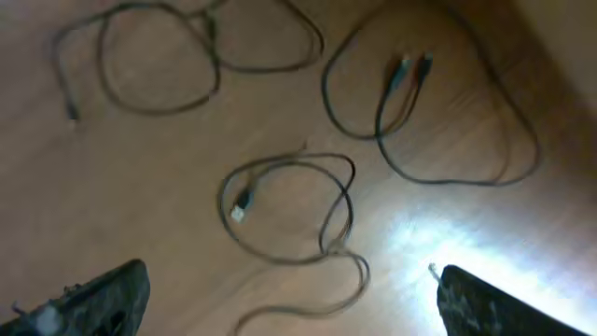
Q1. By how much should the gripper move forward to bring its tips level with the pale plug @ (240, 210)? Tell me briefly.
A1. Still 223 millimeters.

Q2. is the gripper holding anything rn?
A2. No, the jaws are open with nothing held between them.

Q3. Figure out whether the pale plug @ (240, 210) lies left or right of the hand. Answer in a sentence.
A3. I'd say left.

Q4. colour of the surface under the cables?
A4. brown

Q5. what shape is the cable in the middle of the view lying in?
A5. It's lying in a rough loop with a tail curving away towards the bottom.

